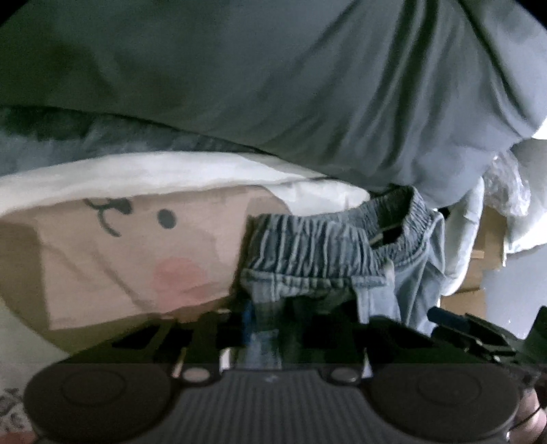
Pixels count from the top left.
depth of the spot at (78,349) (inches) = 2.7
the cartoon-face pillow at (137,256) / the spot at (404,351) distance (inches) = 4.3
more distant: the spot at (432,52) or the spot at (73,331) = spot at (432,52)
measured distance the spot at (73,331) to the spot at (78,349) (inches) = 0.3
